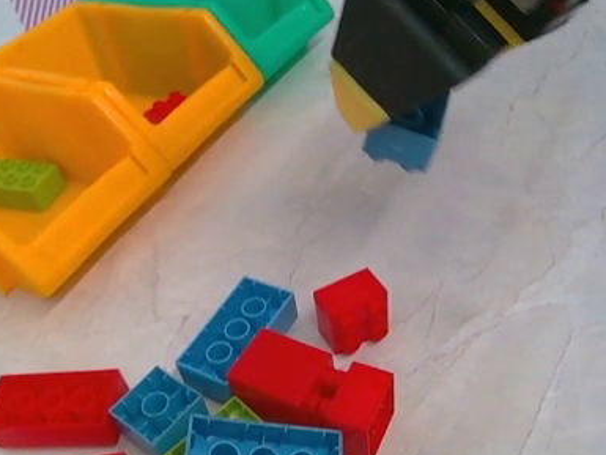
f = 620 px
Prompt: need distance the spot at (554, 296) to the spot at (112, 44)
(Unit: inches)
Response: 15.8 inches.

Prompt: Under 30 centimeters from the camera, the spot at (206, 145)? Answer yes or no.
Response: No.

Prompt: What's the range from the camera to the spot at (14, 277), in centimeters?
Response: 37.2 centimeters.

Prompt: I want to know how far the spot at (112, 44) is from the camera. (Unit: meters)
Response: 0.527 meters.

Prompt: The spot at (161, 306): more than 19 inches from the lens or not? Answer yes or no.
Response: No.

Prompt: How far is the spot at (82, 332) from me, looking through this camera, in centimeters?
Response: 34.4 centimeters.

